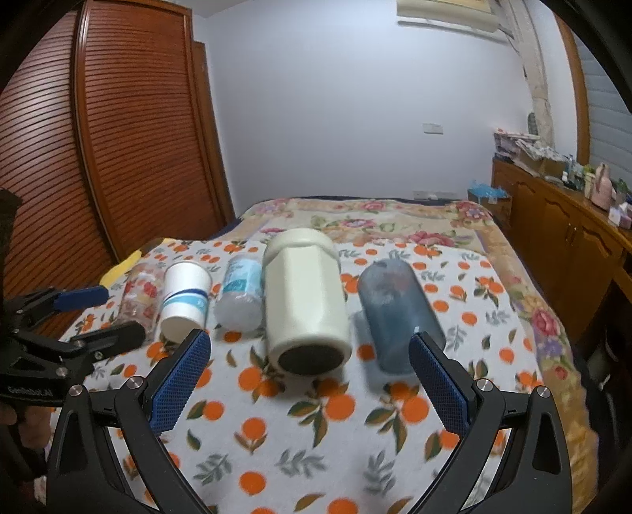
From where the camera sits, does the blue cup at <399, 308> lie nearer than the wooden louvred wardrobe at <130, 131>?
Yes.

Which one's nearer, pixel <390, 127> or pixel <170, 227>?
pixel <170, 227>

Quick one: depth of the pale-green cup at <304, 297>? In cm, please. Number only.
19.5

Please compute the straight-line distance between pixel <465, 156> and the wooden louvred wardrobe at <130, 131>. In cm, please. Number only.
233.4

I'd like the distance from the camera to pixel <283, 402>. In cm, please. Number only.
18.7

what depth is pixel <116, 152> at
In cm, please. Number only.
64.2

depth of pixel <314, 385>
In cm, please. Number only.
19.9

